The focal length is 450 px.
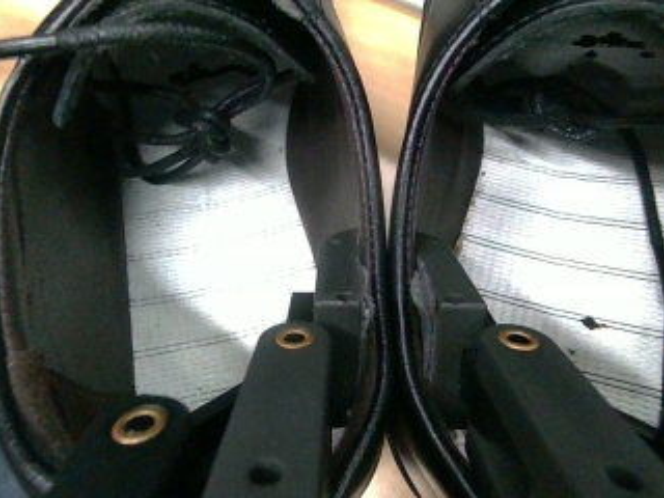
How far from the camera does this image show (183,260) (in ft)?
0.70

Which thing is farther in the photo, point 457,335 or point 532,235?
point 532,235

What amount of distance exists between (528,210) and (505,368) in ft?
0.49

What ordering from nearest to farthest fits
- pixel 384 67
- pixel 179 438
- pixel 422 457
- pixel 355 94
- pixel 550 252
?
pixel 179 438, pixel 422 457, pixel 355 94, pixel 550 252, pixel 384 67

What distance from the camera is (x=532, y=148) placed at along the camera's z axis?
0.671 feet

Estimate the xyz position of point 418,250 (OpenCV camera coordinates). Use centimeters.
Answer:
(1.9, 0.0, 9.9)

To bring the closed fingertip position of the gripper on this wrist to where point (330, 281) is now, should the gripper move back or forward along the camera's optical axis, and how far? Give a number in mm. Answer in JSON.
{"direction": "back", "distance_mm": 25}

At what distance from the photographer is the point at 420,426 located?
0.257ft

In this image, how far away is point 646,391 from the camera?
0.554 feet

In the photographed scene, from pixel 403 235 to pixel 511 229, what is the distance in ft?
0.40

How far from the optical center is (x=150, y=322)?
0.20 m

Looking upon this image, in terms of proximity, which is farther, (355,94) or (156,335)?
(156,335)

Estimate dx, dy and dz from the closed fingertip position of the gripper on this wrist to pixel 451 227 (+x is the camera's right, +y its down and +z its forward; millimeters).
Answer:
(41, -18, 79)

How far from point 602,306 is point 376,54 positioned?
0.17 m

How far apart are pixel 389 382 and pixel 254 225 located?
14.5 centimetres

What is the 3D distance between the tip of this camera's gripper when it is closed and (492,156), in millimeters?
125

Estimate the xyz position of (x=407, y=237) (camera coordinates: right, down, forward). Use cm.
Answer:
(1.6, -0.2, 9.5)

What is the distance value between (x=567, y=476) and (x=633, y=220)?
181 millimetres

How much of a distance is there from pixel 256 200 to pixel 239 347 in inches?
2.80

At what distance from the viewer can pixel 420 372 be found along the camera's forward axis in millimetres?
85

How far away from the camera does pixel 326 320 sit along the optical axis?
8.1 cm

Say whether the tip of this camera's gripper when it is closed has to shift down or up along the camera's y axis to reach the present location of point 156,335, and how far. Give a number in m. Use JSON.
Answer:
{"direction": "down", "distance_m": 0.030}

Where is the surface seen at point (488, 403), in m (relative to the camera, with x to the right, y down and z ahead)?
(0.024, 0.024, 0.069)

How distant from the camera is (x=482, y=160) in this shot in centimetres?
20.7

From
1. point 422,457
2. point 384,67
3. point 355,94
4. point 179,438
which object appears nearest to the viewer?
point 179,438

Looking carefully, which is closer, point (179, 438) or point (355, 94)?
point (179, 438)

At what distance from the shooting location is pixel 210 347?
0.650 feet
